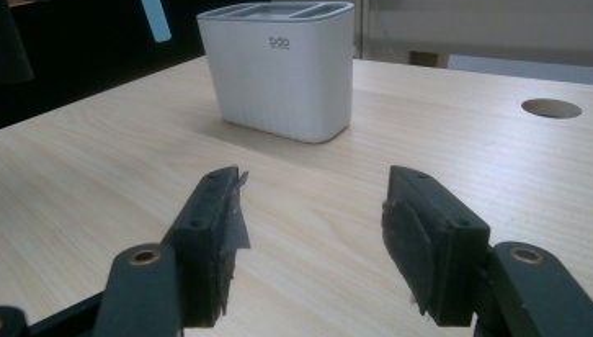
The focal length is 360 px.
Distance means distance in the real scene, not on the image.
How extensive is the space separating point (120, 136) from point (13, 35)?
0.495ft

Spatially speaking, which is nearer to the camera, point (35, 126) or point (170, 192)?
point (170, 192)

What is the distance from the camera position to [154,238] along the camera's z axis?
0.792ft

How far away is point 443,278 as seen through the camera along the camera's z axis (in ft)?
0.243

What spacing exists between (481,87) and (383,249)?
11.57 inches

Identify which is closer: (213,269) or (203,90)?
(213,269)

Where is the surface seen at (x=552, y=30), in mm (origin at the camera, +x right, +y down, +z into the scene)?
(907, -489, 1288)

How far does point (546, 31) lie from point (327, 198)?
1450 mm

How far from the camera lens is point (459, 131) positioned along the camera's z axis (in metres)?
0.333

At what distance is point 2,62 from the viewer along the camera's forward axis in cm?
24.4

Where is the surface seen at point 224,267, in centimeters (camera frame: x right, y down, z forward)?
(-1.6, 2.3, 8.0)

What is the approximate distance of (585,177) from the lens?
0.262m

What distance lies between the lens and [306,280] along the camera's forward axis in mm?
202

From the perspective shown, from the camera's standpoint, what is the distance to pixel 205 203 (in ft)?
0.262

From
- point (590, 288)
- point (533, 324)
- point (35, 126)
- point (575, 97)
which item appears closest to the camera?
point (533, 324)

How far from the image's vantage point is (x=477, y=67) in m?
1.777

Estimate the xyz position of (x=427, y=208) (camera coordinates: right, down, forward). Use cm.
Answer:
(2.9, 0.9, 8.1)

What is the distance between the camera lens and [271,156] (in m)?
0.322

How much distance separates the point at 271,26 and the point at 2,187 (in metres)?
0.282

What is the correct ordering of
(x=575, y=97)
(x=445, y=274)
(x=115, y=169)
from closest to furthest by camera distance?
(x=445, y=274), (x=115, y=169), (x=575, y=97)

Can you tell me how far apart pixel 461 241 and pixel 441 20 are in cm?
165.7

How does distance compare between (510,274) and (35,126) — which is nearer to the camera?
(510,274)

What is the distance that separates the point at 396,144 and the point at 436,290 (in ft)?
0.848
